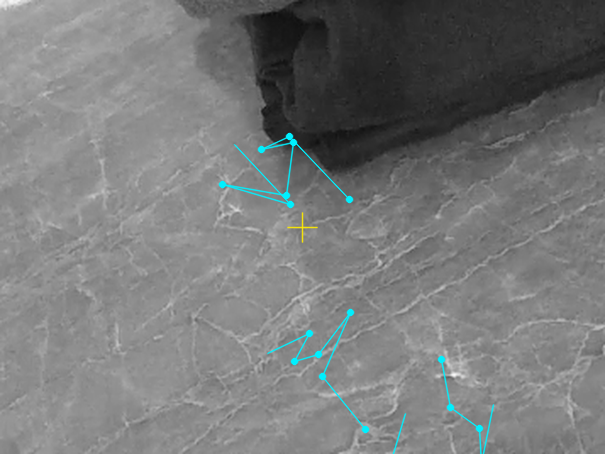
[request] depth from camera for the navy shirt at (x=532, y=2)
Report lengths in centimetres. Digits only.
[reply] 19.3
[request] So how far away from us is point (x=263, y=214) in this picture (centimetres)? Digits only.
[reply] 23.1
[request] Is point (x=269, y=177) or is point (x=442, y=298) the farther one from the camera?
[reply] point (x=269, y=177)
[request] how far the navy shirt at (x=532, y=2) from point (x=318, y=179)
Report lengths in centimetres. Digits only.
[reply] 9.1
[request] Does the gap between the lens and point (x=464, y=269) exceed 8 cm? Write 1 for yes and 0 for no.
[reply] 1
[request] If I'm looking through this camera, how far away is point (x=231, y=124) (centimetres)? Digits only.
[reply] 27.2
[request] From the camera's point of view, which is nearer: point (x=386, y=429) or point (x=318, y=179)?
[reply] point (x=386, y=429)
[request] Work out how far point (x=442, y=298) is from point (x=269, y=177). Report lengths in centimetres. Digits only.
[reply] 8.6
